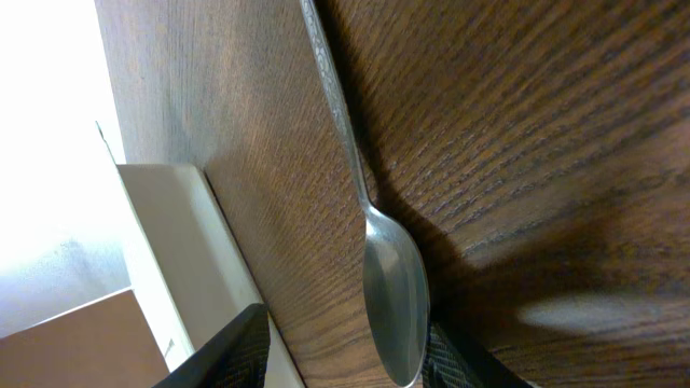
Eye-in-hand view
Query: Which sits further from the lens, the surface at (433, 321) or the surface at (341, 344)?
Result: the surface at (341, 344)
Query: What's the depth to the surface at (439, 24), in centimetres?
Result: 6.8 cm
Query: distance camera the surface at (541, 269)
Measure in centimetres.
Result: 6.7 cm
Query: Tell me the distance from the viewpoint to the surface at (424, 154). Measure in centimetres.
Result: 8.1 cm
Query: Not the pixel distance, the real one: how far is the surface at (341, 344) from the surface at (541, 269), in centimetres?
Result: 9.8 cm
